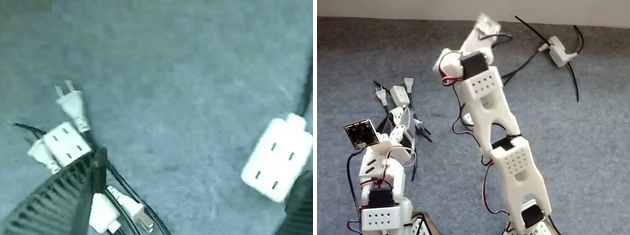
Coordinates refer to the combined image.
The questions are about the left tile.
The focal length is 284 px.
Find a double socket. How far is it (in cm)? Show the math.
Location: (278, 157)
Edge pixels: (258, 191), (302, 117)
Apparent size = √((302 - 258)² + (191 - 117)²) = 86 px
Actual size ≈ 6.5 cm
Depth = focal length · actual size / apparent size = 284 · 6.5 / 86 = 21.5 cm
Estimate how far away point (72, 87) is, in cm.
30.5
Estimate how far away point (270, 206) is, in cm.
22.3
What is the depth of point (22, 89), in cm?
33.7
